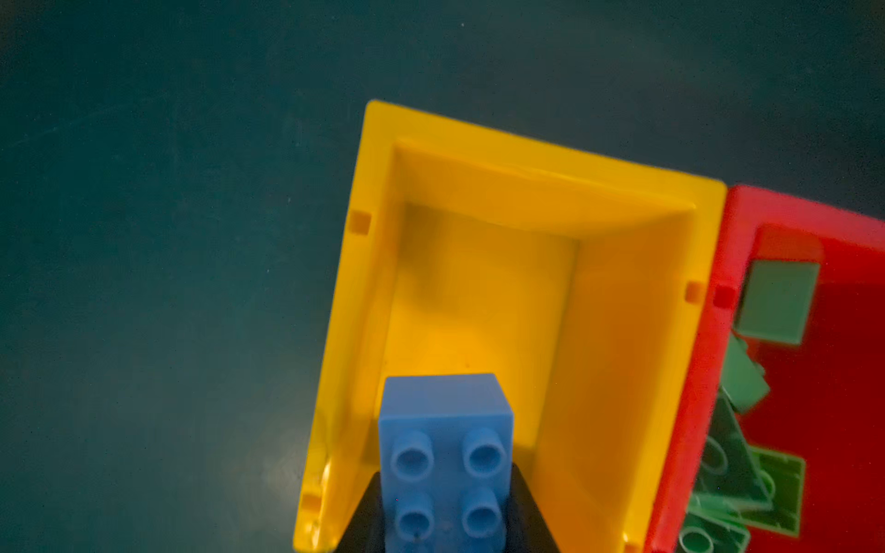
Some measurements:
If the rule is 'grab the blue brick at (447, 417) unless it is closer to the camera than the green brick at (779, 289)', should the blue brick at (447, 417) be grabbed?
No

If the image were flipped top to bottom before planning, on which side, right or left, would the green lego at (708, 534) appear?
Right

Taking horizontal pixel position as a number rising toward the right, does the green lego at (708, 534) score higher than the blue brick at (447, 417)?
Yes

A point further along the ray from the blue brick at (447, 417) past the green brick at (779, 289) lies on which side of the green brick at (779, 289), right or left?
Right

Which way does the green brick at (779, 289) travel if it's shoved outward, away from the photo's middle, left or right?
Right

